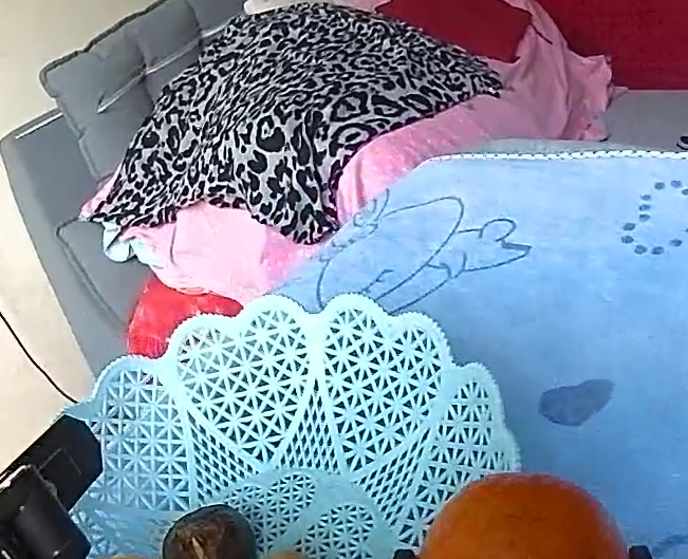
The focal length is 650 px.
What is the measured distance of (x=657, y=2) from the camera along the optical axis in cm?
281.3

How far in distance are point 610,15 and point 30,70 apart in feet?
8.766

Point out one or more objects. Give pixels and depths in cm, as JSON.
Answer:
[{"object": "pale green lattice basket", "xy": [307, 399], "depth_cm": 29.5}]

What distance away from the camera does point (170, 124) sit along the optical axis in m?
1.585

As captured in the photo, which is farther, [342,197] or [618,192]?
[342,197]

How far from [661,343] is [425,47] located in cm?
132.1

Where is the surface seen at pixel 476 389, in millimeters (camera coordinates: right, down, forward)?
(47, 40, 229)

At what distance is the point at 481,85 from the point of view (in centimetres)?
141.3

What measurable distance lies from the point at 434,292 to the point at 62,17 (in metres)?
1.823

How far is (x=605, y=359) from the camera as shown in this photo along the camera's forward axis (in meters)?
0.290

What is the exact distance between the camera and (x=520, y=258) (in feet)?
1.266

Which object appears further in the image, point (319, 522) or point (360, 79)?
point (360, 79)

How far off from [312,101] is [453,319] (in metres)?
0.940

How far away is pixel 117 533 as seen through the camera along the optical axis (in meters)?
0.265

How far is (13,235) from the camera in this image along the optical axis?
5.436ft

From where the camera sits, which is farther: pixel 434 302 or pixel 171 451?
pixel 434 302

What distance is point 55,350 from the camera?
1.771m

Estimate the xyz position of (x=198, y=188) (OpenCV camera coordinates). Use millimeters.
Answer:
(-305, -191, 1318)
